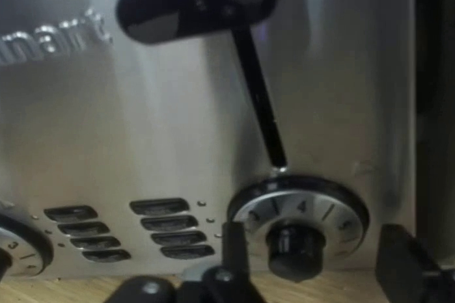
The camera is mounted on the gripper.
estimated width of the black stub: 18 millimeters
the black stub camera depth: 160 millimeters
